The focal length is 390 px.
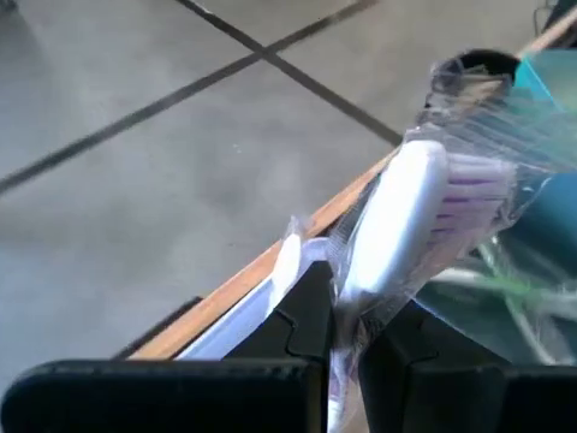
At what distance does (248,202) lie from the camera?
4.763 feet

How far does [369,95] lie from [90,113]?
126.6 centimetres

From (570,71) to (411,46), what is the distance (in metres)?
1.893

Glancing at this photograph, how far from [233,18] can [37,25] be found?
42.55 inches

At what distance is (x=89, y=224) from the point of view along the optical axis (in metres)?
1.397

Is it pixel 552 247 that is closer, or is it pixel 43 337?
pixel 552 247

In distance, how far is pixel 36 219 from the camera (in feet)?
4.631

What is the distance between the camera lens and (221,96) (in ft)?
5.983

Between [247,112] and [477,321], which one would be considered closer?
[477,321]

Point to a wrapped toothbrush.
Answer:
(403, 223)

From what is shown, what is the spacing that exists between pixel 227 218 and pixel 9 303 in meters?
0.727

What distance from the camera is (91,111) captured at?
1.763 meters

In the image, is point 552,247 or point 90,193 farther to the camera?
point 90,193

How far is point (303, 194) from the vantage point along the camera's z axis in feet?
4.835

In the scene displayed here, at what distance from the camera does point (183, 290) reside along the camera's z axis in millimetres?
1251

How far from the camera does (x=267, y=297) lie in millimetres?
219

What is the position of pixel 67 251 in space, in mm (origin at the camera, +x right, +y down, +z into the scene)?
(-743, 120, 1332)

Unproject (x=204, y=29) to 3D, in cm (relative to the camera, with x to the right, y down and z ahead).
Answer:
(-46.2, -103.8, 217.7)
